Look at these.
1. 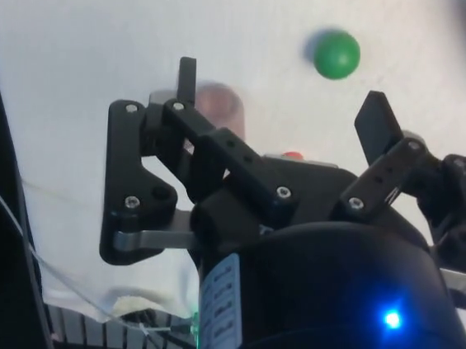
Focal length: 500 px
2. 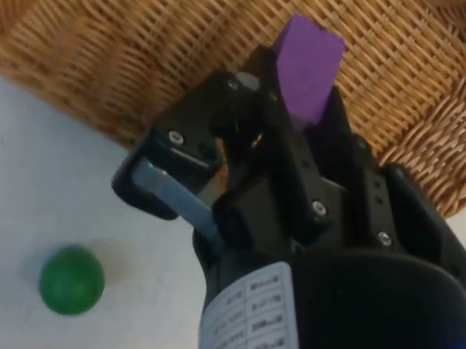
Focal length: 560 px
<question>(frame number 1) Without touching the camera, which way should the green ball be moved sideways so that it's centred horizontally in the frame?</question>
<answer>left</answer>
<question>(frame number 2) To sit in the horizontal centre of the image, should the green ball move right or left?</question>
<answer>right</answer>
